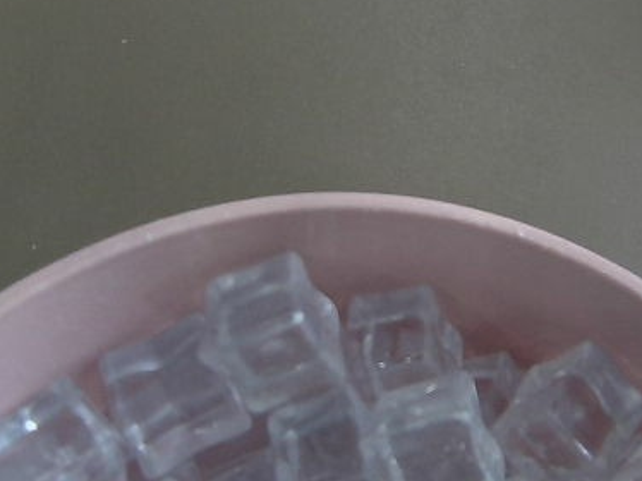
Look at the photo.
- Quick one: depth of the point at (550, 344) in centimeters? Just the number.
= 17
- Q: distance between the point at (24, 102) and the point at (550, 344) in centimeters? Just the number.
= 19
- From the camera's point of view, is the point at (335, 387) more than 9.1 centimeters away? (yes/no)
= yes
